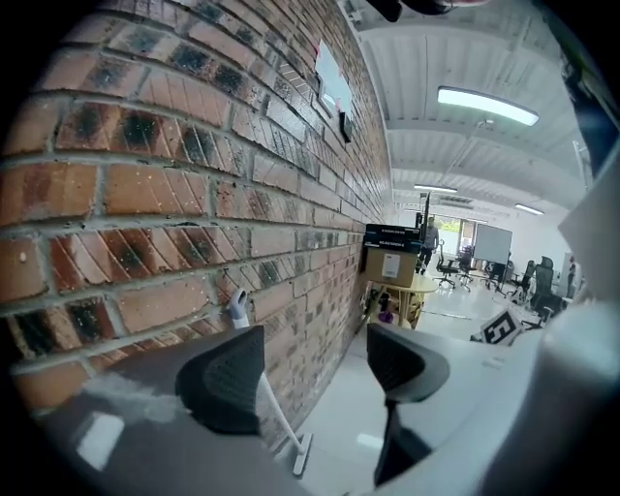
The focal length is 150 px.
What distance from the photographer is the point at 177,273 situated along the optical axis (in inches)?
5.06

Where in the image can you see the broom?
(280, 418)

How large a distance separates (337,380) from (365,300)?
0.892m

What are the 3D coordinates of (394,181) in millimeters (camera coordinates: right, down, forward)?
(2567, -2253, 4031)

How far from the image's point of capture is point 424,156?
235.0 centimetres

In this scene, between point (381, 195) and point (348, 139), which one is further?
point (381, 195)

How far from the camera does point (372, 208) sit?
1.100 metres

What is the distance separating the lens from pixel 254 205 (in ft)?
0.687

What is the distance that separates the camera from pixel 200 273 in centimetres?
15.3

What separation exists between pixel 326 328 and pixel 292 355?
25.1 cm

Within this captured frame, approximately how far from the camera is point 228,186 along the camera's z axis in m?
0.166

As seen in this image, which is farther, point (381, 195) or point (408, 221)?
point (408, 221)

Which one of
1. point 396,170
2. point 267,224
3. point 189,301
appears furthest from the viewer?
point 396,170

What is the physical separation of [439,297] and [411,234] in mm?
2605

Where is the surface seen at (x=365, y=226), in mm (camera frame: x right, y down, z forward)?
(348, -177, 941)

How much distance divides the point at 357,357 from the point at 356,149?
4.860 feet

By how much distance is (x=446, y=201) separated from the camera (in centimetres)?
396.1

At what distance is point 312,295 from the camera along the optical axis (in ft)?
1.388
